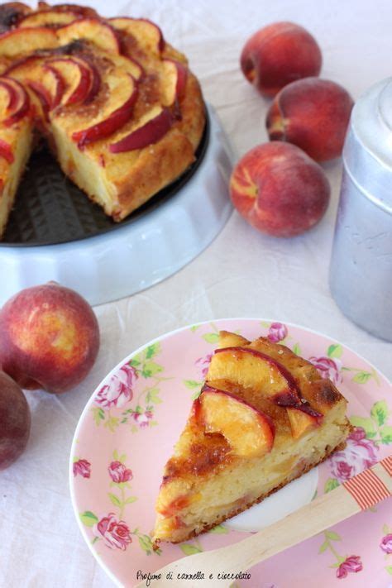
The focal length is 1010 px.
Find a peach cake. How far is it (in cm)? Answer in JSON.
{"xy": [246, 435], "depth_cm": 48.1}
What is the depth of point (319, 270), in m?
0.642
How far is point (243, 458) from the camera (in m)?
0.482
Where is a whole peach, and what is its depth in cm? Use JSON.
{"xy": [279, 189], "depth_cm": 62.2}
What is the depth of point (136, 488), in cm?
50.1
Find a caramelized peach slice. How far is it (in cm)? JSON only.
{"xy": [252, 370], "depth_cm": 50.0}
